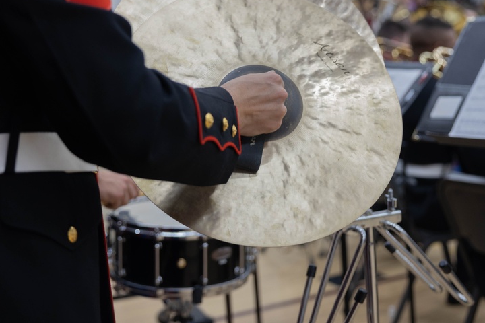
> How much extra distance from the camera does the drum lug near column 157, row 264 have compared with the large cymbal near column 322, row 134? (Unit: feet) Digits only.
2.5
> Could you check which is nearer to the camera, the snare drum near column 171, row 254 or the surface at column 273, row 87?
surface at column 273, row 87
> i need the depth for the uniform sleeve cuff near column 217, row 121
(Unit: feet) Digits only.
5.3
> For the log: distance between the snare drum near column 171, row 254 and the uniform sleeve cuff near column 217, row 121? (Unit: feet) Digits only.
3.2
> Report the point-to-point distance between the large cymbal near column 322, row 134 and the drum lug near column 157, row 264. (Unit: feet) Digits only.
3.0
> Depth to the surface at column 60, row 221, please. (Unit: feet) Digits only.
5.2
